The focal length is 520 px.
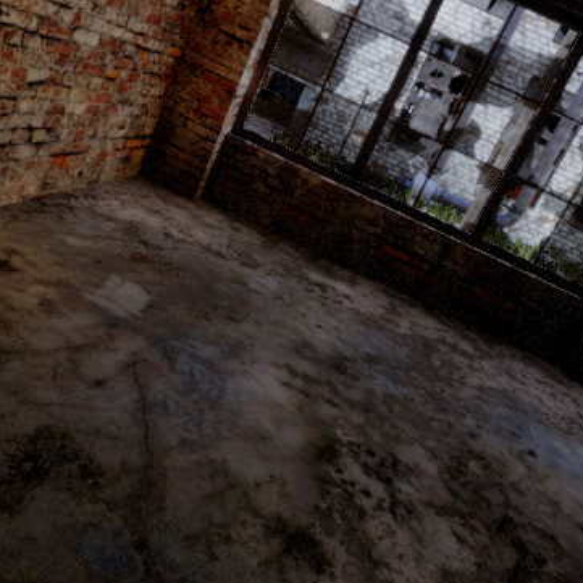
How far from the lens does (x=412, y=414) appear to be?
3081mm

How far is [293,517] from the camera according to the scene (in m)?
2.03

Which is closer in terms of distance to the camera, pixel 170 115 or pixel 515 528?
pixel 515 528

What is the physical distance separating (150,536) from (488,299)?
406 cm

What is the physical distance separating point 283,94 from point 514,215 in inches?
920

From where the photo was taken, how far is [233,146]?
4.90 m

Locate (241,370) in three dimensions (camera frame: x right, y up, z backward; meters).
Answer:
(-0.25, -0.39, -2.74)

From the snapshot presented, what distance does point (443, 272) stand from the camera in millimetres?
4954

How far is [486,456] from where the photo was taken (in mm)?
3012

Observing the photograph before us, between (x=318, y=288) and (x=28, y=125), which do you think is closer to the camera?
(x=28, y=125)

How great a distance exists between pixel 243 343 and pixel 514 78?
2290 centimetres

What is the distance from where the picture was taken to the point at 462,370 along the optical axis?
13.1 feet

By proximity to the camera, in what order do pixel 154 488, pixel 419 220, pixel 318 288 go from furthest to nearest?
pixel 419 220 > pixel 318 288 > pixel 154 488

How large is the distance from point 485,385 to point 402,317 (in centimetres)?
89

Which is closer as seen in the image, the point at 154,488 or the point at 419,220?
the point at 154,488

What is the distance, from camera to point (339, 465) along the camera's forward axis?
2403 millimetres

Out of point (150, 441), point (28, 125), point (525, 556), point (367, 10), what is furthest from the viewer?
point (367, 10)

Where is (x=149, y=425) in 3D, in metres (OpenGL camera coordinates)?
(-0.55, -0.51, -2.14)

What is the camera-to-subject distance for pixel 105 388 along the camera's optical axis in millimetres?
2215

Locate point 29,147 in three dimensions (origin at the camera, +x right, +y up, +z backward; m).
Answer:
(-1.62, 0.91, -3.19)

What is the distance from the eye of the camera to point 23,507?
1637 mm

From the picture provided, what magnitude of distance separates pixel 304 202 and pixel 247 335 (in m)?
2.21

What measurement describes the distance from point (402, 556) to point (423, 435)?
92cm
